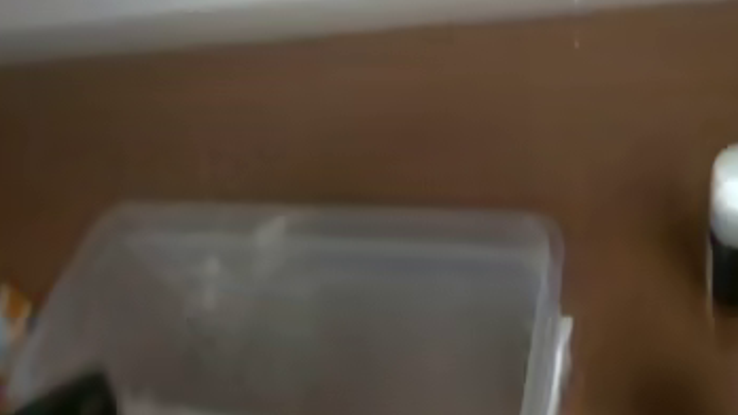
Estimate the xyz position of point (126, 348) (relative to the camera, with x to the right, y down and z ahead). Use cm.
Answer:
(-16.9, 9.8, 51.8)

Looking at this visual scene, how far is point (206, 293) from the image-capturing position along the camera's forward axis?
1.820 ft

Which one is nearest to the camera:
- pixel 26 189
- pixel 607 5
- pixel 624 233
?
pixel 624 233

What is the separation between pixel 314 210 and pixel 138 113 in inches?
10.74

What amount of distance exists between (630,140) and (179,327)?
367 millimetres

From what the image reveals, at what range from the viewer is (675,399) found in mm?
380

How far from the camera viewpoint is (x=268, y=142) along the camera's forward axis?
0.635 meters

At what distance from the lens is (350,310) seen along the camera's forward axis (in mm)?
497

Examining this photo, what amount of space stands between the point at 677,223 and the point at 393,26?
349 millimetres

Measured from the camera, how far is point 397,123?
1.936ft

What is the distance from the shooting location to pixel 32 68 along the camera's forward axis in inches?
34.18

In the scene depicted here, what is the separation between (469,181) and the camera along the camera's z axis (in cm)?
52.5

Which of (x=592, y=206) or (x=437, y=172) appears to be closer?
(x=592, y=206)

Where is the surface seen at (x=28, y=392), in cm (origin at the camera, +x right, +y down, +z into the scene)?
(-20.0, 10.9, 44.3)

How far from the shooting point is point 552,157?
0.508 m

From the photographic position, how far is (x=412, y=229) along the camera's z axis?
409 millimetres

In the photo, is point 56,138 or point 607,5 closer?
point 607,5

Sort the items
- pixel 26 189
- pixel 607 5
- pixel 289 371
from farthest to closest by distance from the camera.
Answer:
pixel 26 189
pixel 607 5
pixel 289 371

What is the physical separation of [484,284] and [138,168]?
39.1 cm

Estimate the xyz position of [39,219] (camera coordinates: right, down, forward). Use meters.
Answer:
(-0.306, 0.009, 0.687)

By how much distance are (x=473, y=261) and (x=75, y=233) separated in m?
0.407

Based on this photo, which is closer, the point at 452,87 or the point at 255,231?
the point at 255,231

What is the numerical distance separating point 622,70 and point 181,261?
371 millimetres
